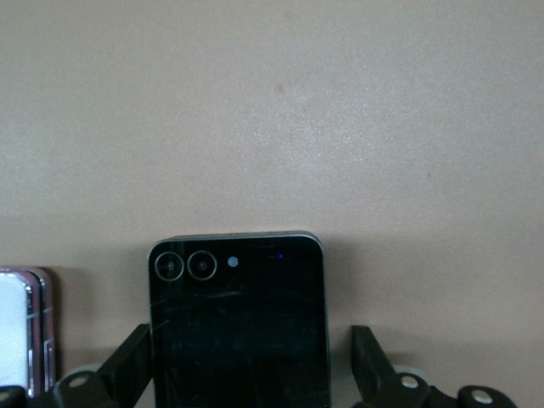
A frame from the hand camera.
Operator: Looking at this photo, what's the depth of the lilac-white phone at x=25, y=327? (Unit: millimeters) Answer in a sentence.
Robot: From the lens, the lilac-white phone at x=25, y=327 is about 132 millimeters away.
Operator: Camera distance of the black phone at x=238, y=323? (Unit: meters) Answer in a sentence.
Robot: The black phone at x=238, y=323 has a depth from the camera of 0.127 meters.
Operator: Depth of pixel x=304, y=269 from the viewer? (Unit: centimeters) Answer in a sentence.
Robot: The camera sees pixel x=304, y=269 at a depth of 12.7 centimeters.
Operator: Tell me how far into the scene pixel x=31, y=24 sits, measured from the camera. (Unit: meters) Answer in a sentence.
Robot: The estimated depth of pixel x=31, y=24 from the camera is 0.146 meters.
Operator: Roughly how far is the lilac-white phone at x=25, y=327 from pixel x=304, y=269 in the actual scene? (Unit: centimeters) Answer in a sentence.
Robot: Between the lilac-white phone at x=25, y=327 and pixel x=304, y=269, the distance is 11.5 centimeters.
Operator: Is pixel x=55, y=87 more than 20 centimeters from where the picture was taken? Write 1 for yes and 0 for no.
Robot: 0
